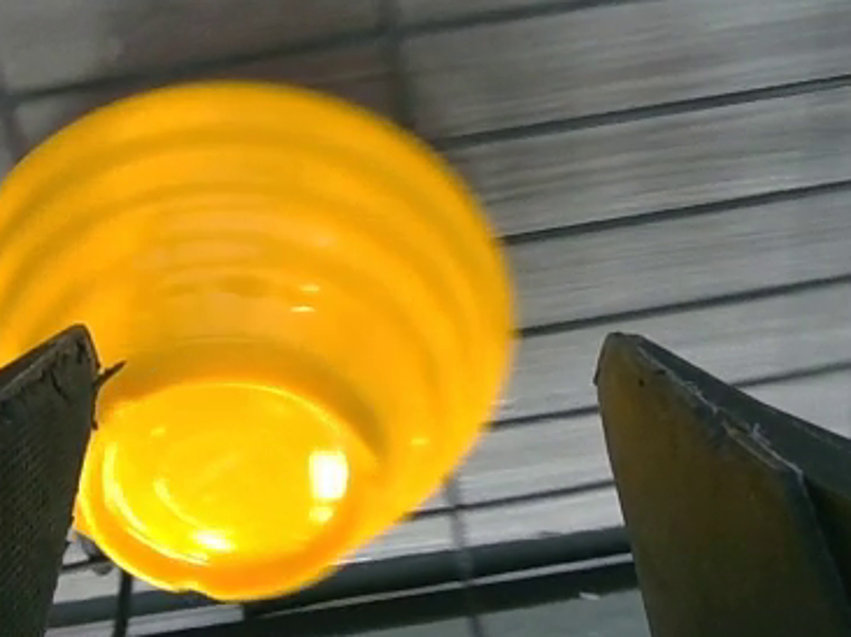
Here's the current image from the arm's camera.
How far is the orange-yellow bowl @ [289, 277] beyond where the jaws currently end, along the gripper axis?
Answer: 1.7 centimetres
What lateral correction lines the TCP up with the orange-yellow bowl?
Answer: Left: 1.2 centimetres
